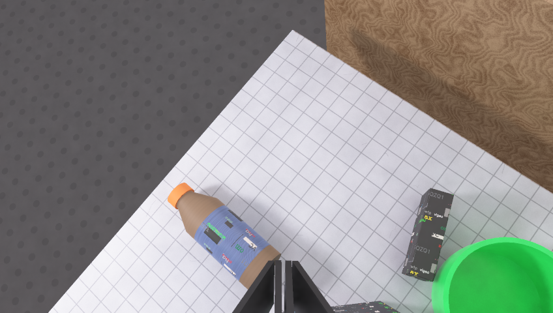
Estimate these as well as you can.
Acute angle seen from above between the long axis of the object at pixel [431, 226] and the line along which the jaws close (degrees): 72
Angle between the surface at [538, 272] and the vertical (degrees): 6
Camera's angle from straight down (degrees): 18
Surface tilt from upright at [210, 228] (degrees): 85
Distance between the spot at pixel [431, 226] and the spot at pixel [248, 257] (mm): 189
